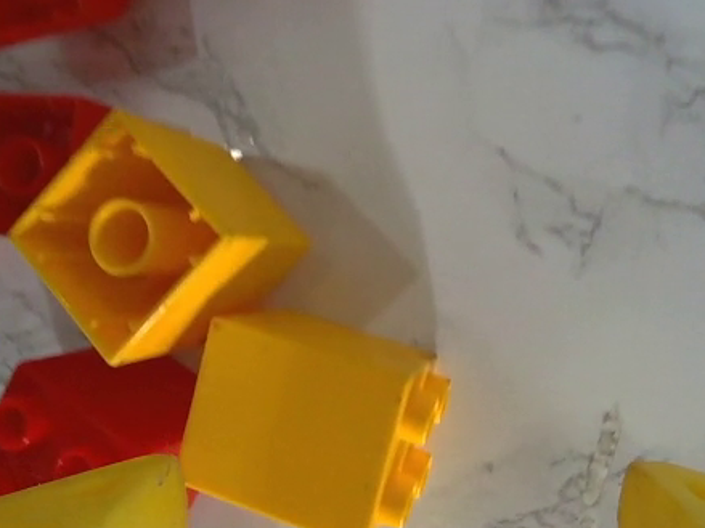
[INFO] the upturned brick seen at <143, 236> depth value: 115 millimeters.
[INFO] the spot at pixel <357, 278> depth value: 142 millimeters.
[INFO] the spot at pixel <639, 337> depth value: 124 millimeters.
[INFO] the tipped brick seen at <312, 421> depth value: 112 millimeters.
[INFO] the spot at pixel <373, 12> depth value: 141 millimeters.
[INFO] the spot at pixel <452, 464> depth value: 136 millimeters.
